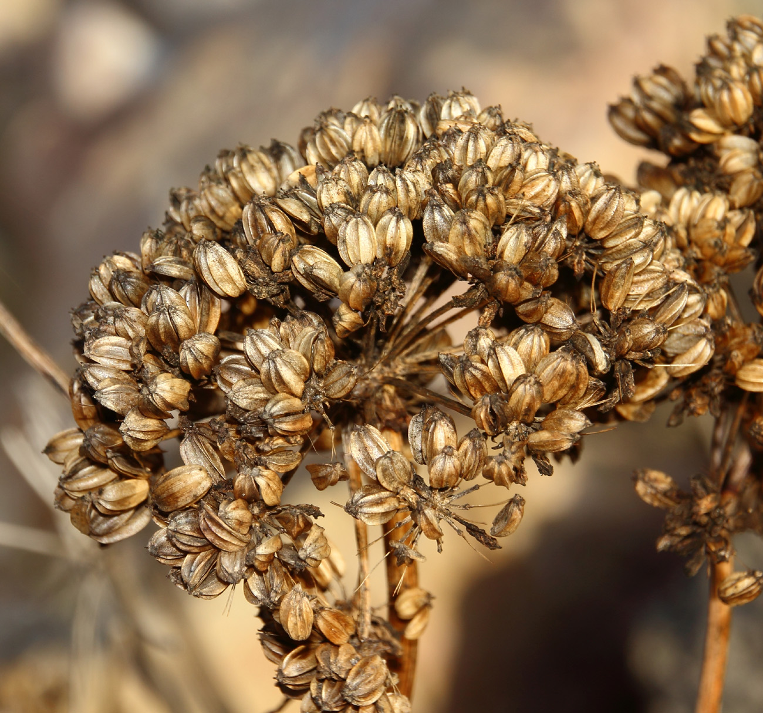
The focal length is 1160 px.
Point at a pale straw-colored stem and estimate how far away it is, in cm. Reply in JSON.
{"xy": [398, 587], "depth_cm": 11.9}
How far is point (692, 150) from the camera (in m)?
0.144
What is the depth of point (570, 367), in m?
0.107
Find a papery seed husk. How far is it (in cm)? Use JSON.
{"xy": [373, 504], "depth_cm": 10.7}
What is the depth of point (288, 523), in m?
0.110
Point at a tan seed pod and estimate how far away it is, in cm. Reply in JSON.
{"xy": [167, 318], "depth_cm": 11.2}
